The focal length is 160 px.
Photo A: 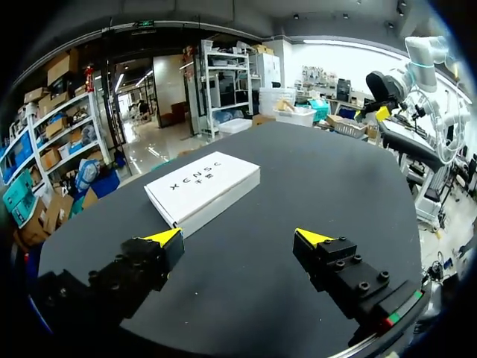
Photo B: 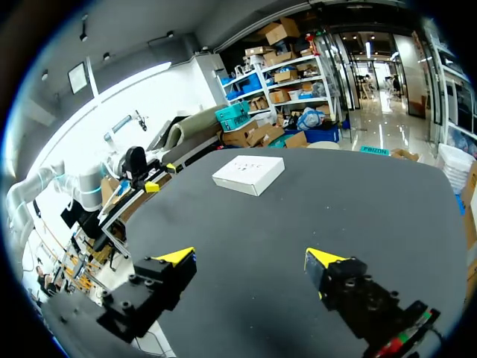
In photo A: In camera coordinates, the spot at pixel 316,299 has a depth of 12 cm.
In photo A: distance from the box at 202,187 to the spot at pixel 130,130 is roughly 632 cm
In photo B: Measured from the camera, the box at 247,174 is 47 cm away.
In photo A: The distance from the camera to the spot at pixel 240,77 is 335 cm.
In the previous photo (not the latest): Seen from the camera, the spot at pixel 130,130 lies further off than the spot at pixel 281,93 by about 307 cm.
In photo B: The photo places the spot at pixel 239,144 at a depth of 215 cm.
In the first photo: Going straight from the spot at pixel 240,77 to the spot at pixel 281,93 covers 224 cm.
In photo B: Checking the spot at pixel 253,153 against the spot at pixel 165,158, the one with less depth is the spot at pixel 253,153.
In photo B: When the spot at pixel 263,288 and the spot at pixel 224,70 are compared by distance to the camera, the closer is the spot at pixel 263,288.
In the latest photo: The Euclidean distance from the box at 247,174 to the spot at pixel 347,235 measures 32 cm.
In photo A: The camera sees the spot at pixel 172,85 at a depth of 436 cm.
